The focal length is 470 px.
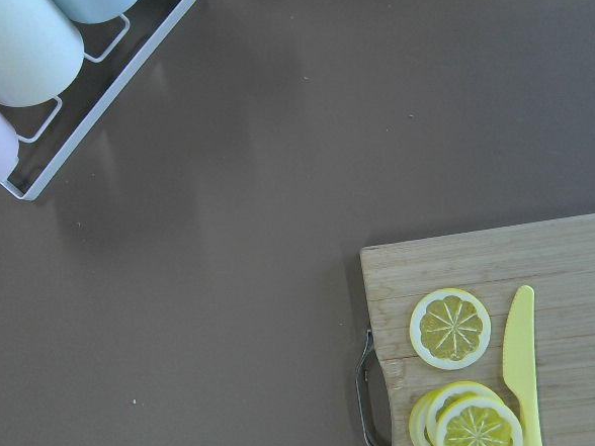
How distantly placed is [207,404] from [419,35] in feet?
1.109

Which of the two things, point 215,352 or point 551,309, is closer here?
point 551,309

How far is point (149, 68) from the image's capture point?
0.395 meters

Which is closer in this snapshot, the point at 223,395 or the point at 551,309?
the point at 551,309

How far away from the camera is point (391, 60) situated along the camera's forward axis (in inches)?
14.84

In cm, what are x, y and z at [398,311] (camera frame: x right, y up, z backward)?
(7.4, -6.6, -34.7)

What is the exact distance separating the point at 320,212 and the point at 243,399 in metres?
0.160

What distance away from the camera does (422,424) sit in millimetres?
332

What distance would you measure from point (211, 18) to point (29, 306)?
0.933 feet

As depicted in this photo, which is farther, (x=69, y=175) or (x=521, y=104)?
(x=69, y=175)

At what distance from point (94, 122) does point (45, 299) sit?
15.3cm

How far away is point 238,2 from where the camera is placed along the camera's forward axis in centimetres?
39.2

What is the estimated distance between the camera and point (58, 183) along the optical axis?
39.6 cm

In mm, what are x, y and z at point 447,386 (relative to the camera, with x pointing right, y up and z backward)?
(106, -116, -333)

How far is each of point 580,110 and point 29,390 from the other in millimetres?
493

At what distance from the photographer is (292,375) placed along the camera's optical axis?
1.208ft

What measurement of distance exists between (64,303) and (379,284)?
0.258 meters

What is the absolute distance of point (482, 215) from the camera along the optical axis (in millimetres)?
362

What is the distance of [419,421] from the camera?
33.3cm

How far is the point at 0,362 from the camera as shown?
0.391 metres

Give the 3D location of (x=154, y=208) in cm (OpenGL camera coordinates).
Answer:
(-11.8, 1.2, -38.7)
